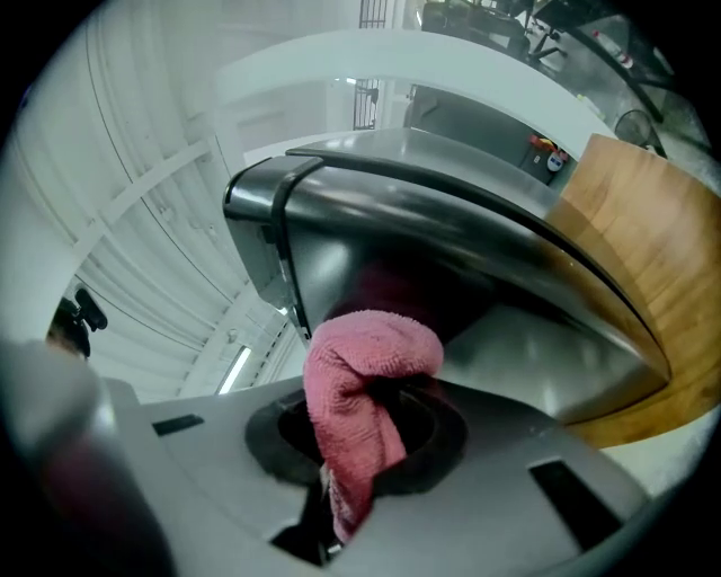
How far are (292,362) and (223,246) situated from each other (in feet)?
8.106

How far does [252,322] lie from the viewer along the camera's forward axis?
255.1cm

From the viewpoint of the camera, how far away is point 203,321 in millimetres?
1632

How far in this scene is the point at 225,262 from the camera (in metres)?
1.730

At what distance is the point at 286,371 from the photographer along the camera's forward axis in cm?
300.2

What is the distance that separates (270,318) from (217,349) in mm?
1253

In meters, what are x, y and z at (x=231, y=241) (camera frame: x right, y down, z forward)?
(-1.478, -0.534, 1.711)

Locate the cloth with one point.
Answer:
[366, 401]

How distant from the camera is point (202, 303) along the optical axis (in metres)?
1.563

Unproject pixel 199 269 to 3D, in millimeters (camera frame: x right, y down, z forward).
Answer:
(-1663, -181, 1423)

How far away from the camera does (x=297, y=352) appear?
321.9cm

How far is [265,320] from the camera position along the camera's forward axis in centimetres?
286.5

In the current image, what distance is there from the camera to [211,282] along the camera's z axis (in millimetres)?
1615
